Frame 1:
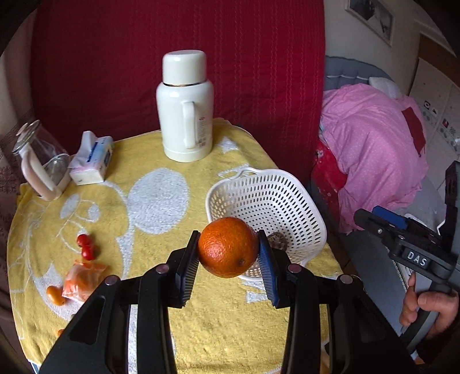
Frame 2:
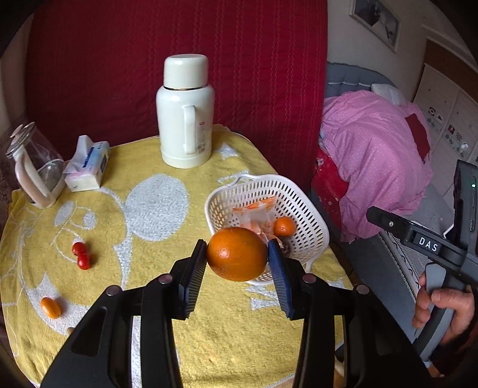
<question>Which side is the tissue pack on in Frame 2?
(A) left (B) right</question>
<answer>A</answer>
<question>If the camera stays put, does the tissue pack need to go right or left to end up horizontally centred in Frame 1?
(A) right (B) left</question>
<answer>A</answer>
